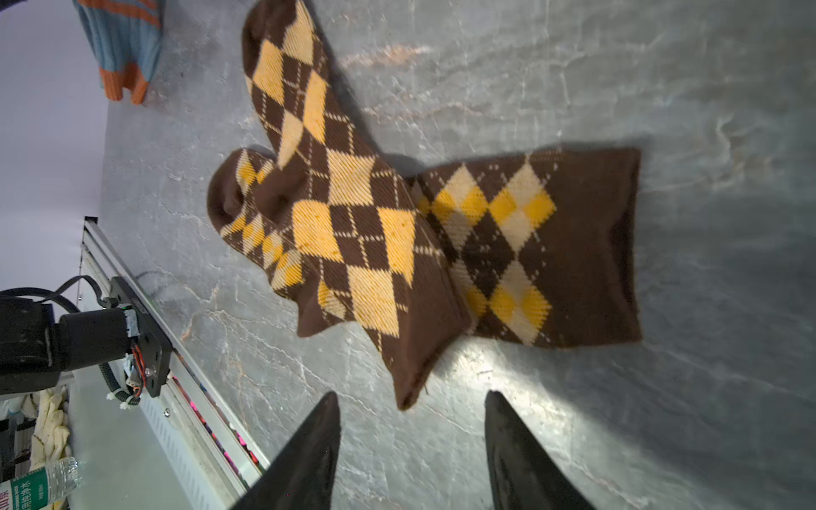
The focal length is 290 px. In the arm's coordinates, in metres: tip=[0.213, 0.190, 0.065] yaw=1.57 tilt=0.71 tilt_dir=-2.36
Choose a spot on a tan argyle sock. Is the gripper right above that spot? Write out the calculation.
Tan argyle sock: pixel (531, 218)
Spot straight below the gripper: (469, 359)
Gap right in the image: about 0.029 m
Gap up in the image: about 0.063 m
Image right, in the arm's axes = (cos(yaw), sin(yaw)) = (cos(1.57), sin(1.57)) = (0.001, 1.000)
Image up, in the arm's axes = (-sin(yaw), cos(yaw)) = (-1.000, 0.001)
Move = gap right * image right + gap up * image up = 0.029 * (0.001, 1.000) + 0.063 * (-1.000, 0.001) = (-0.063, 0.029) m
Target = tip + move = (0.213, 0.190) + (-0.063, 0.029) = (0.150, 0.219) m
Distance to move = sqrt((-0.063)^2 + 0.029^2) = 0.069 m
Lined up (within 0.02 m)? 0.069 >= 0.02, so no
